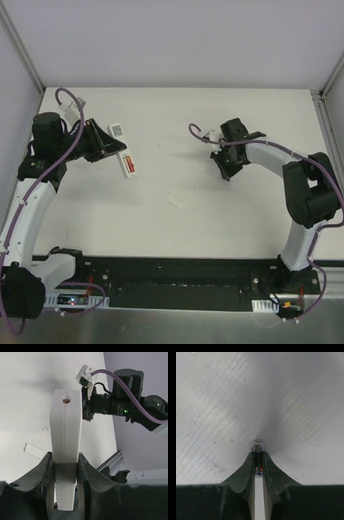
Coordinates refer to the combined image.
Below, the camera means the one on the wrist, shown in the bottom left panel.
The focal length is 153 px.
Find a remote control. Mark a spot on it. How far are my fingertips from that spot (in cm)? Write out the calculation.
Where the fingertips would meet: pixel (66, 456), depth ≈ 14.9 cm
Remote control: pixel (66, 422), depth ≈ 8.9 cm
Ahead = object depth - fingertip depth = 8.9 - 14.9 = -6.0 cm
Right of the fingertips ≈ 0.1 cm
Down from the fingertips ≈ -2.7 cm
Straight-line distance = sqrt(ahead^2 + right^2 + down^2) = sqrt((-6.0)^2 + 0.1^2 + (-2.7)^2) = 6.6 cm
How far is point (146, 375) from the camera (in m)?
0.711
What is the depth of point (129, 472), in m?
0.596
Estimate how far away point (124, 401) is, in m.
0.396
